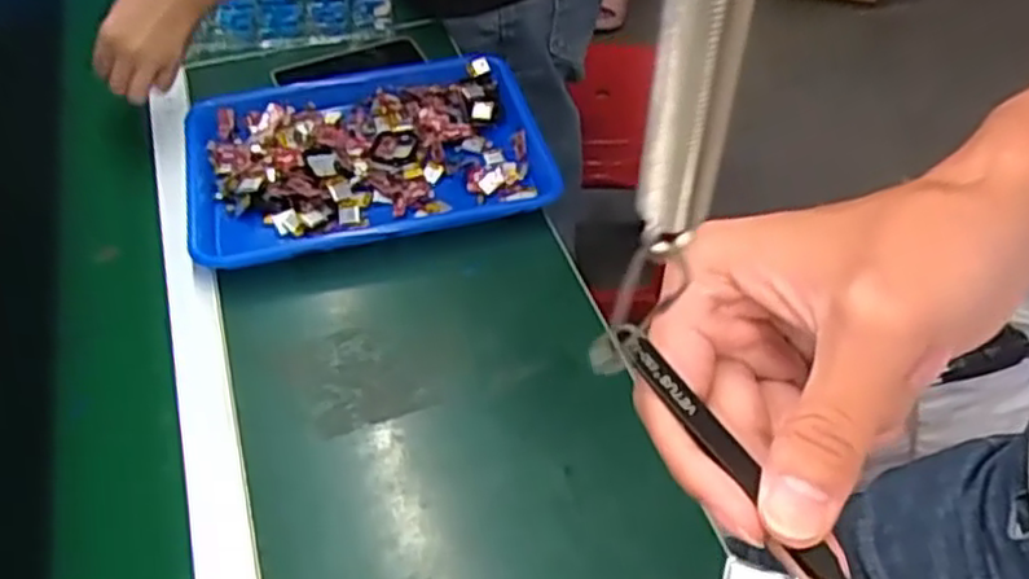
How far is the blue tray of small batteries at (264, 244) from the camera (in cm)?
84.9
